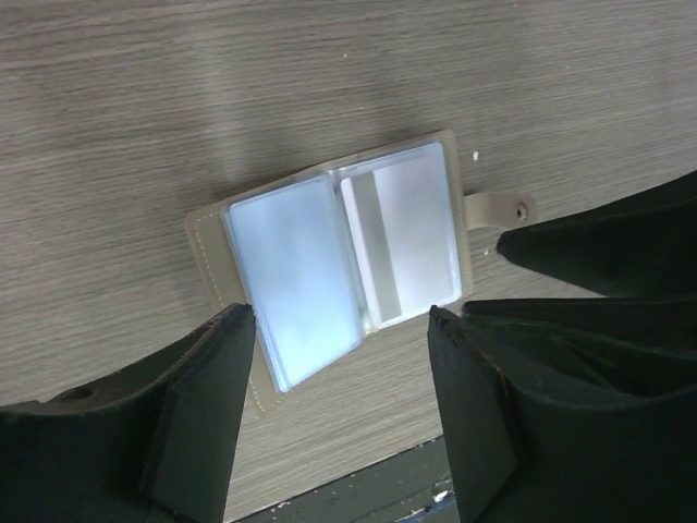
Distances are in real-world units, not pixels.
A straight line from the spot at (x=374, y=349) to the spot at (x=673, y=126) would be twenty-seven centimetres long.
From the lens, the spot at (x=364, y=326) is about twenty-four centimetres away.
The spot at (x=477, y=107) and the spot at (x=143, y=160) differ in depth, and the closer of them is the spot at (x=143, y=160).
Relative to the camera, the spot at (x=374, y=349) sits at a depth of twenty-six centimetres.
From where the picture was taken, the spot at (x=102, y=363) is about twenty-one centimetres away.
